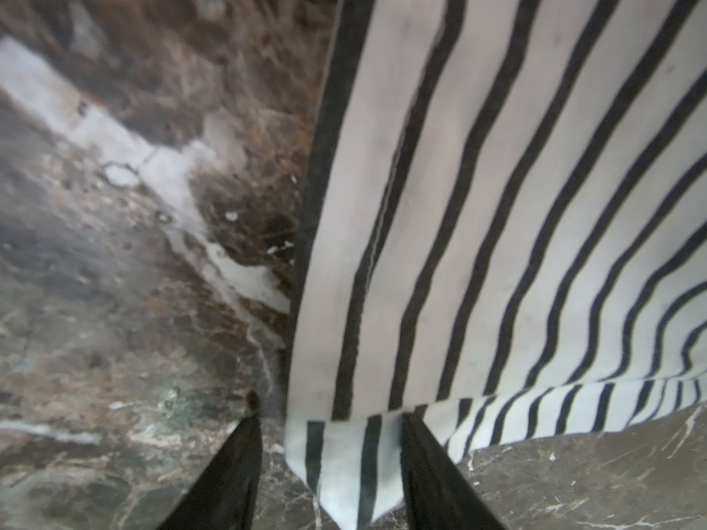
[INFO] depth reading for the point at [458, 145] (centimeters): 7.2
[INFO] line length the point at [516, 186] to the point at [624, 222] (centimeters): 4.3
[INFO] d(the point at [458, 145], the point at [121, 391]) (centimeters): 10.7
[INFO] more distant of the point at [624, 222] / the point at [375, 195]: point at [624, 222]
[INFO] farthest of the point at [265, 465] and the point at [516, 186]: point at [265, 465]
